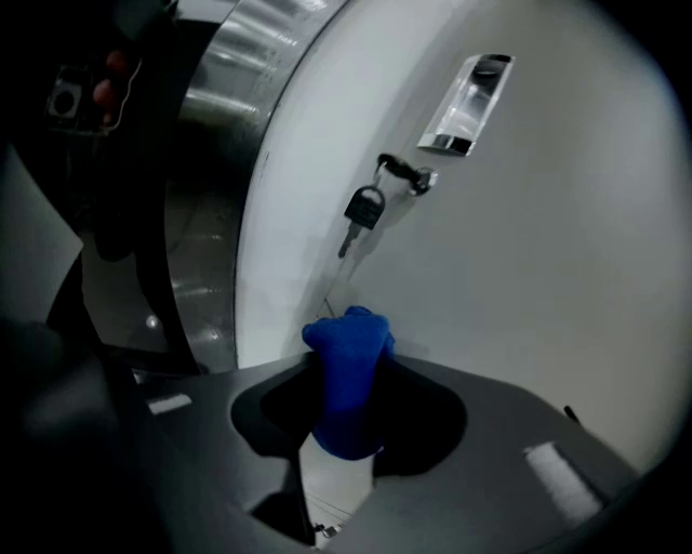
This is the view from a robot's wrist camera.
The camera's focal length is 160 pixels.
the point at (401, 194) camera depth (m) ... 0.109
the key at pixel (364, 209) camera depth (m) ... 0.104
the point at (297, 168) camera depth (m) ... 0.145
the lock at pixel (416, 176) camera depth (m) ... 0.088
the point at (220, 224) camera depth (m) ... 0.120
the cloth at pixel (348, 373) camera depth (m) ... 0.075
